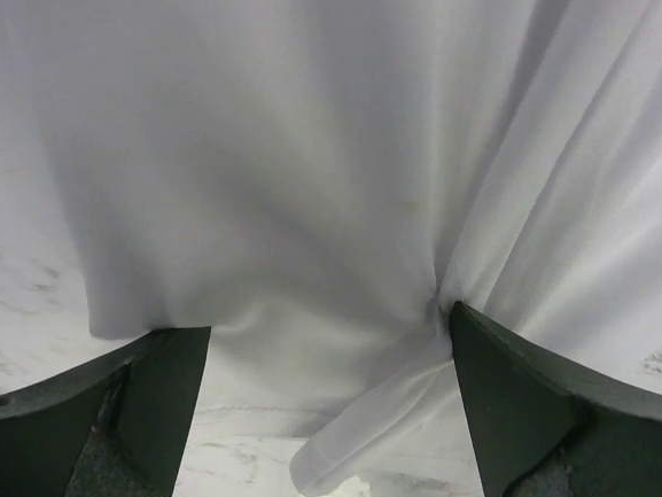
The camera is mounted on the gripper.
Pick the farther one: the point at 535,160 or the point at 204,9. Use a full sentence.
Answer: Of the point at 535,160 and the point at 204,9, the one farther from the camera is the point at 535,160.
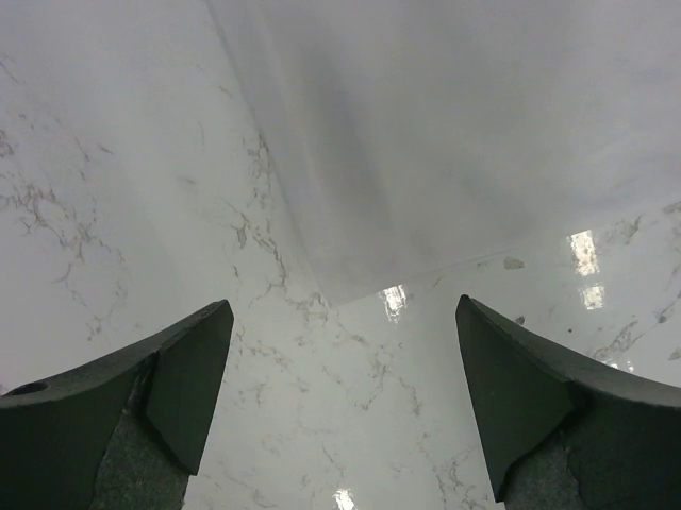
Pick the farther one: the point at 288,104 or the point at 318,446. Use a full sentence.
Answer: Of the point at 288,104 and the point at 318,446, the one farther from the camera is the point at 318,446.
